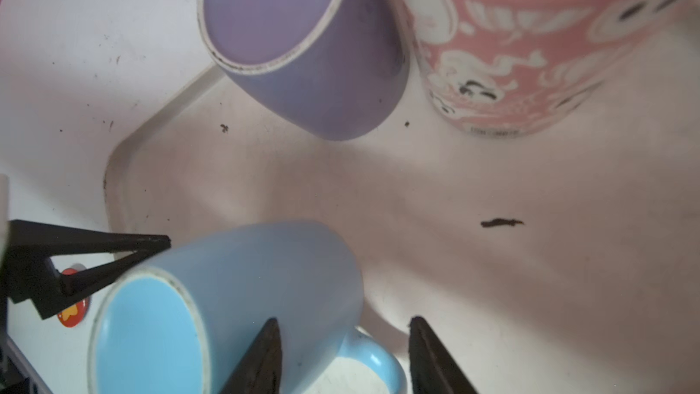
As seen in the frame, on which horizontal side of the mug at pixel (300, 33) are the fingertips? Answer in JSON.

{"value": "right"}

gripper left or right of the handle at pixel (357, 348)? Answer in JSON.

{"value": "left"}

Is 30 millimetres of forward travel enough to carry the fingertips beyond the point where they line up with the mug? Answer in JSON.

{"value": false}

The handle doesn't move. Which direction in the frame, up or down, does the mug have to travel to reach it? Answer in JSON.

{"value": "down"}

